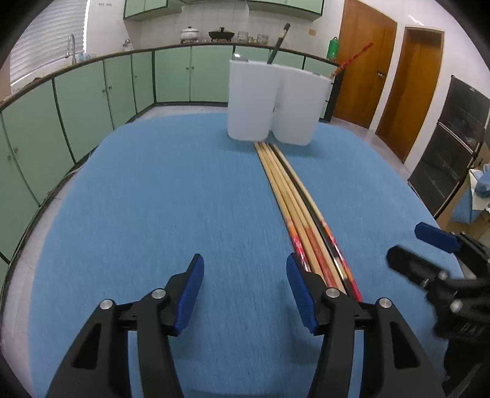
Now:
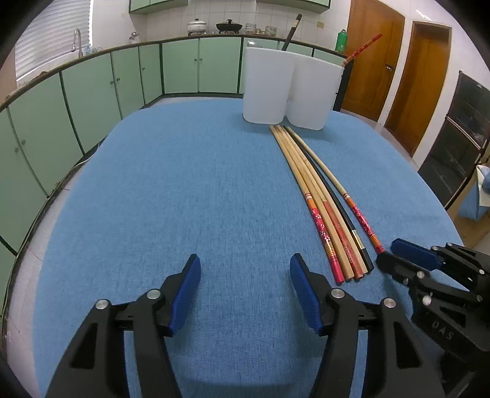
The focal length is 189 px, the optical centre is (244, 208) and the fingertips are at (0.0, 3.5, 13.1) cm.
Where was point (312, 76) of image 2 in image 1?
[298, 90]
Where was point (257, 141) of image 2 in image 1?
[240, 161]
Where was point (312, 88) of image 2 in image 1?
[299, 102]
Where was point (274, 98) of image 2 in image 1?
[259, 113]
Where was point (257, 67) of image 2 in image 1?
[241, 83]
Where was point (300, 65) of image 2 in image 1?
[286, 78]
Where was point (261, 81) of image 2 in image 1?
[245, 96]
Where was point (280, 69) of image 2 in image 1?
[265, 84]
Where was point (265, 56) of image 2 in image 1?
[249, 71]
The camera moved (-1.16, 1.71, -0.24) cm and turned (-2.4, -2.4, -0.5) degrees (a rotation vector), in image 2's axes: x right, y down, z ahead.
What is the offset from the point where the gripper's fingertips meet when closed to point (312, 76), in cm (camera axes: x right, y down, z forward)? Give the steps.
Same point in image 1: (298, 90)
Lens distortion: too large to triangulate
Estimated depth ~ 20.7 cm
Right of the camera ~ 9.6 cm
Down from the camera ~ -18.7 cm
Offset = (right, down, depth) - fingertips = (9.6, -18.7, 20.7) - (0.0, 3.5, 13.1) = (9.6, -22.2, 7.6) cm
If I closed now, would that point be between the fingertips? no
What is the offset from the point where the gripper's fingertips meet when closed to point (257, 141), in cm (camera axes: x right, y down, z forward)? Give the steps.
Same point in image 1: (240, 161)
Lens distortion: too large to triangulate
Estimated depth ~ 23.2 cm
Right of the camera ~ 1.6 cm
Down from the camera ~ -8.6 cm
Offset = (right, down, depth) - fingertips = (1.6, -8.6, 23.2) - (0.0, 3.5, 13.1) = (1.6, -12.1, 10.1) cm
If I closed now, would that point be between the fingertips? no
